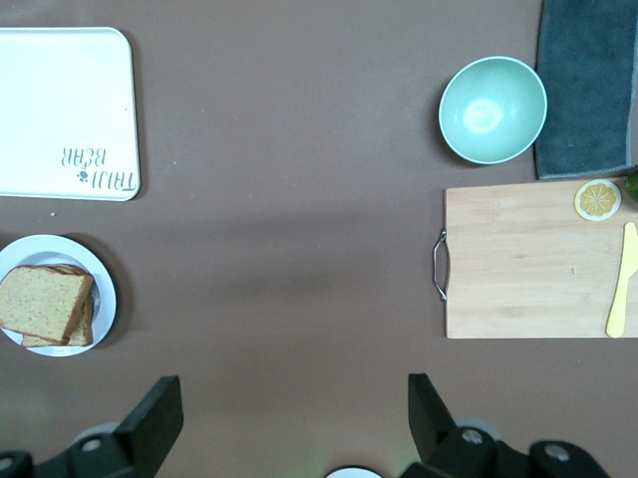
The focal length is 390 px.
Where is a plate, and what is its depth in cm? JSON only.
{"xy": [43, 249], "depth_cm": 65.3}
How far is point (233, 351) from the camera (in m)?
0.672
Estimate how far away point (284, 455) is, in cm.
69.9
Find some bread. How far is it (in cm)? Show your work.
Location: (43, 298)
Edge pixels: (33, 336), (50, 266)
Size in the image = √((50 − 33)² + (336 − 266)²) = 72 px
Actual size ≈ 11.6 cm
Depth = focal length × actual size ÷ size in the image = 390 × 11.6 ÷ 72 = 62.8 cm
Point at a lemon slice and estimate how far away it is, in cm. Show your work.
Location: (596, 201)
Edge pixels: (597, 179), (597, 220)
Size in the image = 220 − 179 = 41 px
Actual size ≈ 5.8 cm
Depth = focal length × actual size ÷ size in the image = 390 × 5.8 ÷ 41 = 55.2 cm
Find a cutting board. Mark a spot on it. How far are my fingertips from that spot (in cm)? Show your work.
Where the fingertips would meet: pixel (295, 380), depth ≈ 16.4 cm
Cutting board: pixel (534, 266), depth ≈ 56.8 cm
Ahead = object depth − fingertip depth = 56.8 − 16.4 = 40.4 cm
Right of the fingertips ≈ 32.7 cm
Down from the fingertips ≈ -2.1 cm
Straight-line distance = √(ahead² + right² + down²) = √(40.4² + 32.7² + (-2.1)²) = 52.0 cm
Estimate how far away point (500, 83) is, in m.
0.515
